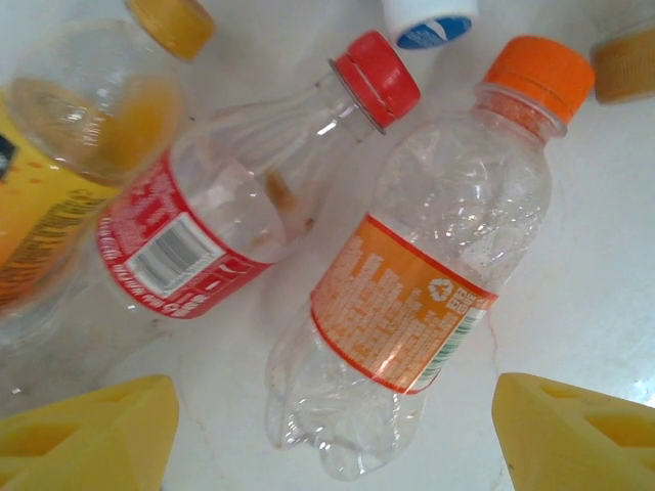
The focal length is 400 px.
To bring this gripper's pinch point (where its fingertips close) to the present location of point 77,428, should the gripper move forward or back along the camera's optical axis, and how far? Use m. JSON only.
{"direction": "back", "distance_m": 0.025}

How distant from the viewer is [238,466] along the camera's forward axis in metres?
0.21

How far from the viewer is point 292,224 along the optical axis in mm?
141

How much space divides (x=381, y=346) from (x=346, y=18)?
0.14 meters

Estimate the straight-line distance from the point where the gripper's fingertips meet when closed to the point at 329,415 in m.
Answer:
0.04

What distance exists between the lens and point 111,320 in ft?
0.65

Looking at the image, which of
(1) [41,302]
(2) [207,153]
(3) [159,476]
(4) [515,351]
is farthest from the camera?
(1) [41,302]

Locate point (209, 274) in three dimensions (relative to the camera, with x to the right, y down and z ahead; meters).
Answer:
(-0.041, 0.010, 0.137)

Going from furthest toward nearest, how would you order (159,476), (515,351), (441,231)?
(515,351), (441,231), (159,476)

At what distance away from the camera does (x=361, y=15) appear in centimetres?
16.7

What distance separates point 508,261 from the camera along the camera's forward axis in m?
0.12

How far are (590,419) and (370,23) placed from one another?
159mm

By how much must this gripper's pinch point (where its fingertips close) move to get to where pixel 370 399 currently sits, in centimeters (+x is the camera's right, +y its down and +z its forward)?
(1.2, 1.3, 3.1)

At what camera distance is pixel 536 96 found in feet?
0.38

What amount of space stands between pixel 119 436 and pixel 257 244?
73 millimetres

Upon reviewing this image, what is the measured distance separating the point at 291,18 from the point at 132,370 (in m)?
0.20

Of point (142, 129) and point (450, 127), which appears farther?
point (142, 129)

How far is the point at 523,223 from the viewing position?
118 millimetres

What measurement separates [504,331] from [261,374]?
0.381 feet

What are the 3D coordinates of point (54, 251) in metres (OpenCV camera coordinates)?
(-0.138, 0.003, 0.202)

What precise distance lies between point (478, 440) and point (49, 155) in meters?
0.21

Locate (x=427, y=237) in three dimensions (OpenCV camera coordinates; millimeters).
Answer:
(29, -2, 118)

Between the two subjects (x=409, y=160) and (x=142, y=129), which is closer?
(x=409, y=160)

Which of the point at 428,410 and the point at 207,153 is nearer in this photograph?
the point at 207,153

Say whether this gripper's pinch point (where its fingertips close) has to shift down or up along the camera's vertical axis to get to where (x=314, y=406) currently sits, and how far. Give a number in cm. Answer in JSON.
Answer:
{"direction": "down", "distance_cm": 1.9}

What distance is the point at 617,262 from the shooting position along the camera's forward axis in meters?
0.15

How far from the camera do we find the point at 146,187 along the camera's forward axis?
14.0 cm
